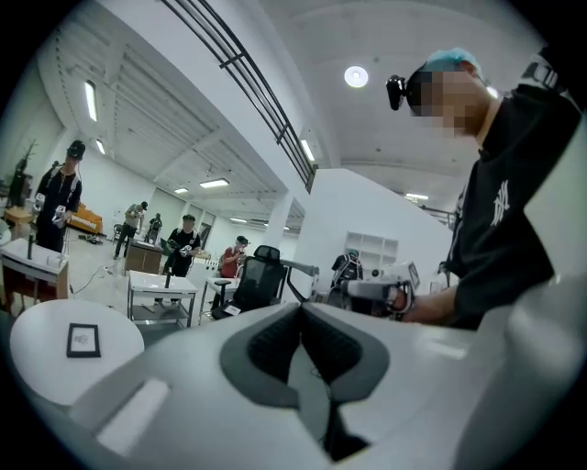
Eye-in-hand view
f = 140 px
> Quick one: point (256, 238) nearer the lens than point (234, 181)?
No.
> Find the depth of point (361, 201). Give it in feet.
9.9 feet.
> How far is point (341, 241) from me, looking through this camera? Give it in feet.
9.5 feet.
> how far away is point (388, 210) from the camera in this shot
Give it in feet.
9.0 feet.
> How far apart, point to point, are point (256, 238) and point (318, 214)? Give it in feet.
12.8 feet.
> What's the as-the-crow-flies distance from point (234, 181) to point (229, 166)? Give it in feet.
2.4 feet.
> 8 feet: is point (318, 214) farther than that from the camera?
Yes.
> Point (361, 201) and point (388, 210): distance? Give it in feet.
2.1 feet.
